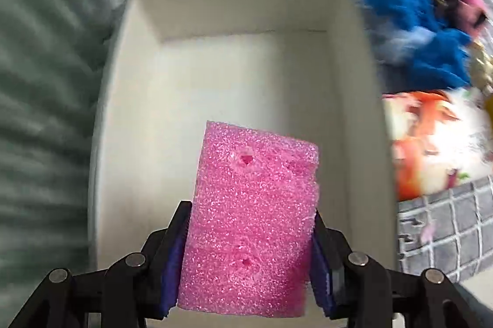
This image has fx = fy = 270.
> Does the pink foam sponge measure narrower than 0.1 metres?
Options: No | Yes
Yes
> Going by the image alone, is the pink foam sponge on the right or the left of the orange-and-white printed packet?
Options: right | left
left
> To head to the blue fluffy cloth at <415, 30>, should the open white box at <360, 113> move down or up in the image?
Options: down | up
up
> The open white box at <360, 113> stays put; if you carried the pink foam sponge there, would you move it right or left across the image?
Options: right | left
right
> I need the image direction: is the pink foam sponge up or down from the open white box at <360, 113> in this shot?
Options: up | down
down
